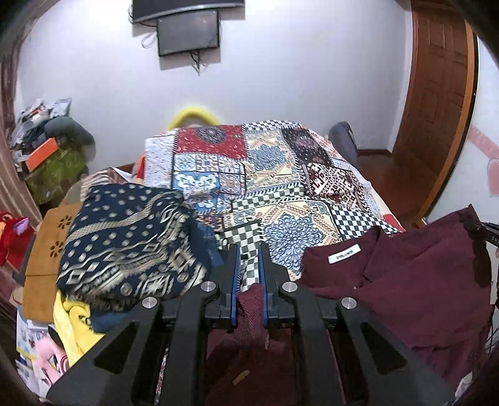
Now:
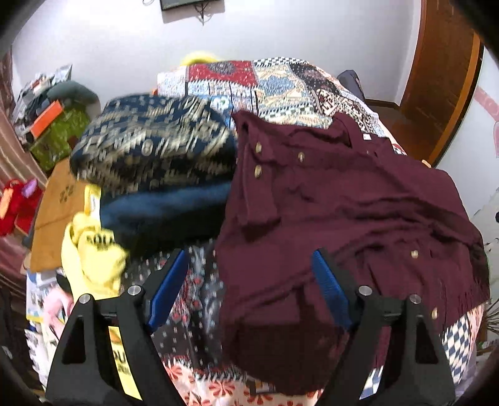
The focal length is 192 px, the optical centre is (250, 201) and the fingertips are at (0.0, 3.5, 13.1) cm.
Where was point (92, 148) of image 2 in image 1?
[74, 279]
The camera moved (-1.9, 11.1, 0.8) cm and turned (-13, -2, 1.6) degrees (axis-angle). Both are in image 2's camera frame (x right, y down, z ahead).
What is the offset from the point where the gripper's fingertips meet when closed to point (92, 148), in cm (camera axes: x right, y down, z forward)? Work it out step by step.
In image 1: (74, 279)
Lens distortion: too large to triangulate
Depth: about 13.8 cm
Right of the camera: about -15.8 cm
Down from the camera: about -5.3 cm
Offset = (right, down, depth) - fingertips = (-15.8, -5.3, 13.8) - (0.0, 3.5, 13.1) = (-15.8, -8.8, 0.7) cm
Between the fingers? no
